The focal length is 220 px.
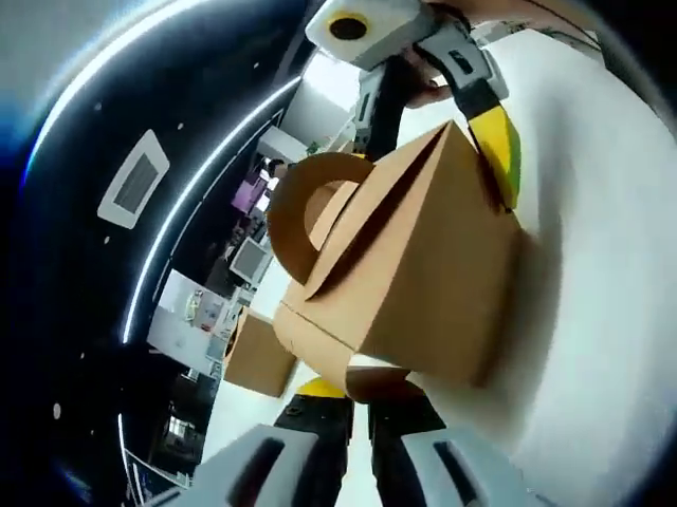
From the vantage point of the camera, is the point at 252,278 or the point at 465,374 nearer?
the point at 465,374

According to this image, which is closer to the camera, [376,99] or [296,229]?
[296,229]

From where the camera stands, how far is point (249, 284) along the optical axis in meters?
2.403

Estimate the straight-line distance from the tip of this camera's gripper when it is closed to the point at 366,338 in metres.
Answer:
0.077

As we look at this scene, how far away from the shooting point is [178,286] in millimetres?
2989

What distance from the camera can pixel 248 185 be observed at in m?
2.698

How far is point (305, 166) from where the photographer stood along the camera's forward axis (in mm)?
95

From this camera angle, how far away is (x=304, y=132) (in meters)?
5.109

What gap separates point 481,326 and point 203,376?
5.385 metres

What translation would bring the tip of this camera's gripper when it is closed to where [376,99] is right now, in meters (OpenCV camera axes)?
(0.019, -0.182, 0.011)

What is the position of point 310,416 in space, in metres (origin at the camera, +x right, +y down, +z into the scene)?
(-0.016, 0.053, 0.067)

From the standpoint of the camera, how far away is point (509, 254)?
0.316ft

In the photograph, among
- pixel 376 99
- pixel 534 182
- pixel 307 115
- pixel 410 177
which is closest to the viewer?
pixel 410 177

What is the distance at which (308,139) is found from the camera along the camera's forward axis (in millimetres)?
5337

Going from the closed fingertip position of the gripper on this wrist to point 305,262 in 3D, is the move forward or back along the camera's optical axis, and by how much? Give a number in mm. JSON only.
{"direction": "back", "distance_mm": 30}

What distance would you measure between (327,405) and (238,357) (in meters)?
0.214

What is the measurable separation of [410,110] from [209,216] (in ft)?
17.378

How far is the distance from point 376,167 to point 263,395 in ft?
1.199

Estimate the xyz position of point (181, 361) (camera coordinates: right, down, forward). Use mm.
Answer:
(-3860, 2037, 3545)

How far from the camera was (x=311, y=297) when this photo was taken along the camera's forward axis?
0.087 metres

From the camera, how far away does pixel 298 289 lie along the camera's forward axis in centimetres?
10.4

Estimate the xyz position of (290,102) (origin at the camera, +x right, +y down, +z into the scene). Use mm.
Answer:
(-1622, -4210, 4282)

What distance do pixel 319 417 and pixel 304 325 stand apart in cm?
3.7

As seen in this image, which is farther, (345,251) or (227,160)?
(227,160)

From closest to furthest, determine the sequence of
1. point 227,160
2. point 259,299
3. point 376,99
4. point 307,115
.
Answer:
point 376,99, point 259,299, point 227,160, point 307,115

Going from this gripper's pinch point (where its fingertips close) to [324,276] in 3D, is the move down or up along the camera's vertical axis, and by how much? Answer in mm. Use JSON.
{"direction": "up", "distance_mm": 48}

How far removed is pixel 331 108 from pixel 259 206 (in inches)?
129.08
